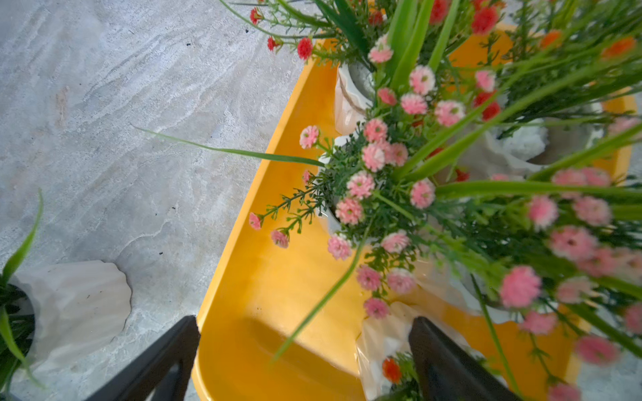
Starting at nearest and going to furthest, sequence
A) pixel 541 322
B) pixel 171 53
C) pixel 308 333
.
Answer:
pixel 541 322, pixel 308 333, pixel 171 53

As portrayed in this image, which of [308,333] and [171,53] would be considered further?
[171,53]

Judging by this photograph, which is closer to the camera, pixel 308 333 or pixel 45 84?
pixel 308 333

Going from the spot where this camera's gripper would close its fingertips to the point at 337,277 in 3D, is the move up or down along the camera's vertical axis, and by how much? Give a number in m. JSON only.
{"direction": "down", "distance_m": 0.026}

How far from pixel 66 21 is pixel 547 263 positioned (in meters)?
0.571

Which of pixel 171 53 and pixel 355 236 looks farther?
pixel 171 53

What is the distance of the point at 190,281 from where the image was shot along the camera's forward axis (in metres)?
0.254

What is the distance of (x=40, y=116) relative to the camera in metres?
0.304

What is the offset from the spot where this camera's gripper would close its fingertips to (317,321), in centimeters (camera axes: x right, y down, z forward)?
(1.0, 6.7, 14.0)

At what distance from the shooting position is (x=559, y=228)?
8.1 cm

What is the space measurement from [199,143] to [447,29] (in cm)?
26.7

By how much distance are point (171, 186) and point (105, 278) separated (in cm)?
12.2

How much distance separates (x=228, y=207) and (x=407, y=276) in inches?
8.65

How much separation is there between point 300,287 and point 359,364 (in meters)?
0.089

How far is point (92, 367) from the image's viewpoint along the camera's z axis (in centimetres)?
24.7

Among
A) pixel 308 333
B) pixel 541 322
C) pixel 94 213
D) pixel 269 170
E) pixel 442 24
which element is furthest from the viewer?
pixel 94 213

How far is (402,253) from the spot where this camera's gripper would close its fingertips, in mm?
50

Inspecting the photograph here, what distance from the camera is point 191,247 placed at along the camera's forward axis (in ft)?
0.855

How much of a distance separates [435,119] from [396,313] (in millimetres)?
187

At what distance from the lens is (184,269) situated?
25.7 cm

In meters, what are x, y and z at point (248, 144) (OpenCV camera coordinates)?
(-0.072, -0.063, 0.276)

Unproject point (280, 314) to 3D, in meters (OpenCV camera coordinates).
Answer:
(-0.029, 0.113, 0.240)

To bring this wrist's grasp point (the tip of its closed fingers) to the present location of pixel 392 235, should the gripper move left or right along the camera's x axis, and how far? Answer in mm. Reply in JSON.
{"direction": "right", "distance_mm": 36}

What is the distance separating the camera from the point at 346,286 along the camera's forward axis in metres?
0.238

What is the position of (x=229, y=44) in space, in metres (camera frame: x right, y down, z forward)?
(-0.104, -0.195, 0.301)

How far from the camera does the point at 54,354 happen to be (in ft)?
0.690

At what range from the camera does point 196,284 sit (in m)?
0.253
